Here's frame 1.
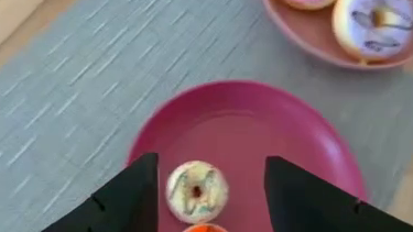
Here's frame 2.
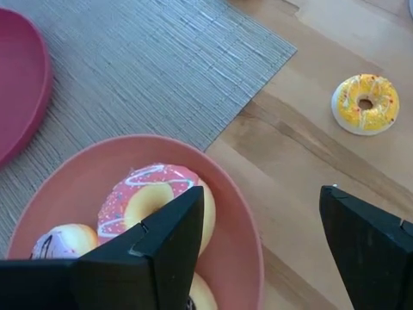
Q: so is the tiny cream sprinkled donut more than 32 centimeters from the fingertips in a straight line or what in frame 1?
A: no
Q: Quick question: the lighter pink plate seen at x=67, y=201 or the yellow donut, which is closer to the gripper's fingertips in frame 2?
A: the yellow donut
